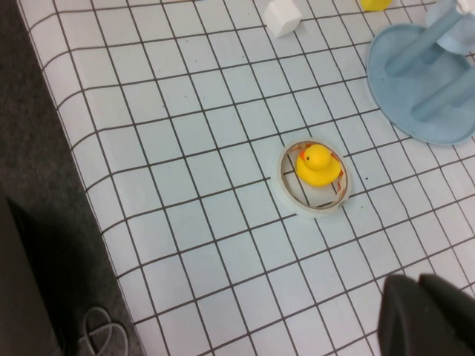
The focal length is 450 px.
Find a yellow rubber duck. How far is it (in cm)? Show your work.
Position in the image: (317, 167)
Edges: (301, 151), (332, 181)
Size in the image = √((332 - 301)² + (181 - 151)²) = 43 px
Actual size ≈ 4.7 cm
Distance = focal length · actual size / size in the image = 450 · 4.7 / 43 = 49.2 cm
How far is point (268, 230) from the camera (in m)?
0.47
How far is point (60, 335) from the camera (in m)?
1.07
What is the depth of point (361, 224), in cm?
50.8
